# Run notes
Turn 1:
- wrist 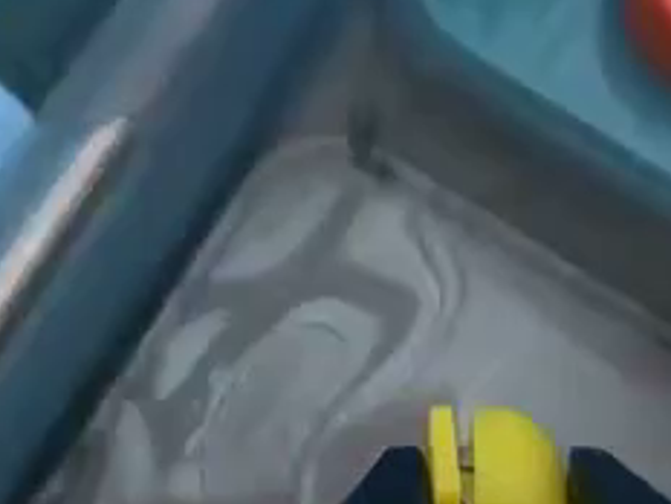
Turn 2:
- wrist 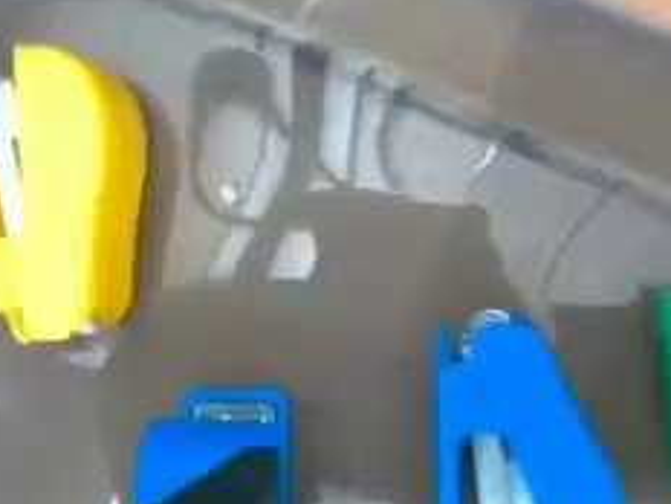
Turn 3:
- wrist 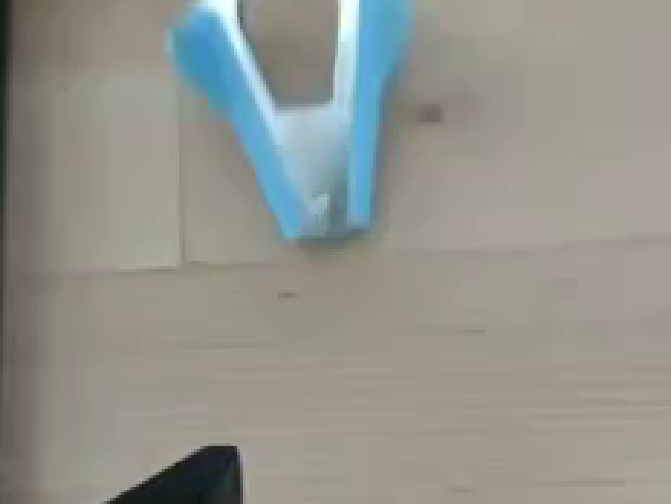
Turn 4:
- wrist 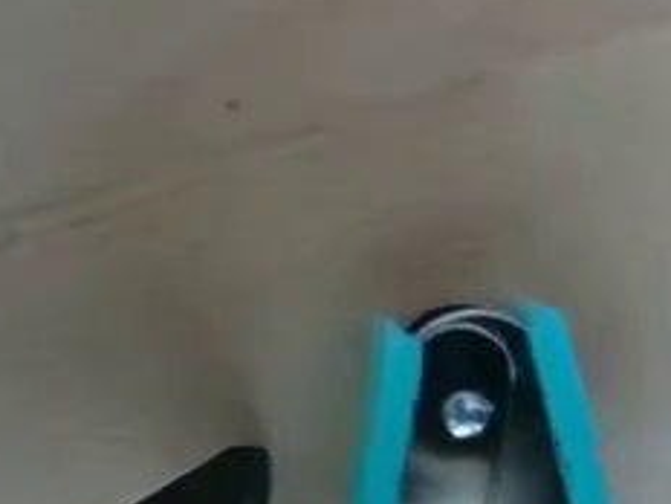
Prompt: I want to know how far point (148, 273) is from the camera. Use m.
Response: 0.097

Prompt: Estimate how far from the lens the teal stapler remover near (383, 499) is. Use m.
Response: 0.095

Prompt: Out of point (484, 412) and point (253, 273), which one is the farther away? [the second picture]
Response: point (253, 273)

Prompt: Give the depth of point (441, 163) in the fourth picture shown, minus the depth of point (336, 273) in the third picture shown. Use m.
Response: -0.107

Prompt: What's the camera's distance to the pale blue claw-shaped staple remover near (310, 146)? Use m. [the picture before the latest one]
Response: 0.196

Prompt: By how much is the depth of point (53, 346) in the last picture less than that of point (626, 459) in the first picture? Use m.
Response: 0.100

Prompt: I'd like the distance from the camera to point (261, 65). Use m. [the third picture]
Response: 0.217

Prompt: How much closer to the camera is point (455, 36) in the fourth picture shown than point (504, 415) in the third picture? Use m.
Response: 0.101

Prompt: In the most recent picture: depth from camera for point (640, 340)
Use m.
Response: 0.110

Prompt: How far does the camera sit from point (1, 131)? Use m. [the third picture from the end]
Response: 0.127

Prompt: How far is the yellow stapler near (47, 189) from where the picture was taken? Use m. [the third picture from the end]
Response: 0.122

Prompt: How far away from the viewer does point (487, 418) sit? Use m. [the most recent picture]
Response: 0.096

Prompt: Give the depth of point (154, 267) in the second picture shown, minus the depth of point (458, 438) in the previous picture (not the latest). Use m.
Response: -0.053

